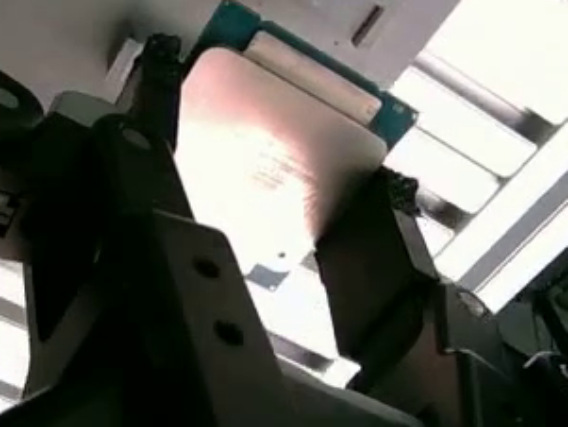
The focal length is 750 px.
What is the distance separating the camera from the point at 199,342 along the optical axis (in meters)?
0.075

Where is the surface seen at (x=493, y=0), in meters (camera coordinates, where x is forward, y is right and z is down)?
(0.222, 0.060, -0.062)

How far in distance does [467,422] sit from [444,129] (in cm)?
16.6

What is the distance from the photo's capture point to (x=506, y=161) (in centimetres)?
25.4

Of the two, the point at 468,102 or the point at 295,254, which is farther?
the point at 468,102

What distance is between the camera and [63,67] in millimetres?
216

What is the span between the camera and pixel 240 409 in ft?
0.231

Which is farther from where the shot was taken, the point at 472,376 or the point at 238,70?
the point at 238,70

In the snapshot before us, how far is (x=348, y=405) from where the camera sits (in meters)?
0.089

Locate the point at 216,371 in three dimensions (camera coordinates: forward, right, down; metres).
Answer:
(0.073, -0.007, 0.015)

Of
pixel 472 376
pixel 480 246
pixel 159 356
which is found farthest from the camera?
pixel 480 246

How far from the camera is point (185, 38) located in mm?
214

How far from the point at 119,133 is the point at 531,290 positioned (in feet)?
4.050

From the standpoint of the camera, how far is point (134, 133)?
0.108 m

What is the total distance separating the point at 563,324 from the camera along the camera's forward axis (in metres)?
1.231

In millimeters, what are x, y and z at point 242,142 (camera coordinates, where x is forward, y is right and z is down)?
(144, -8, -14)

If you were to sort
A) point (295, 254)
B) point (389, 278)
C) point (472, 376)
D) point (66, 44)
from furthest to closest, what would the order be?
point (66, 44) > point (295, 254) > point (389, 278) > point (472, 376)

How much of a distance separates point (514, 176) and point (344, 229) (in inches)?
4.83

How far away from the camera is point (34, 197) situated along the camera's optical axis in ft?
0.334

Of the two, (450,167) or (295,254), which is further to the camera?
(450,167)

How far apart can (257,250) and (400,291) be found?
0.038 metres

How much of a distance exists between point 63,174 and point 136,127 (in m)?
0.014

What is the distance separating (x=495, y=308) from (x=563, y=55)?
0.099 m
